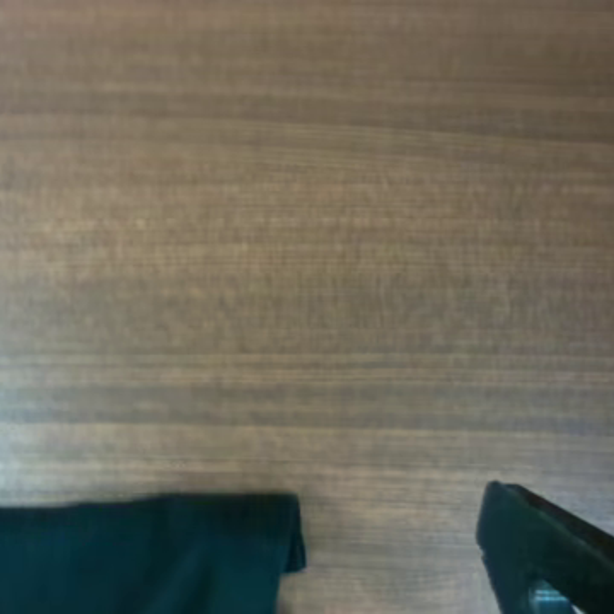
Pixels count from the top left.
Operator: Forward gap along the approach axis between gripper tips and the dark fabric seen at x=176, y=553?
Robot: About 2.1 inches
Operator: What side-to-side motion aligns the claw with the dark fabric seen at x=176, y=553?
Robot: Left 0.8 inches
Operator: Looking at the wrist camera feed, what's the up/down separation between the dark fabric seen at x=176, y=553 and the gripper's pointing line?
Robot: Down 2.8 inches
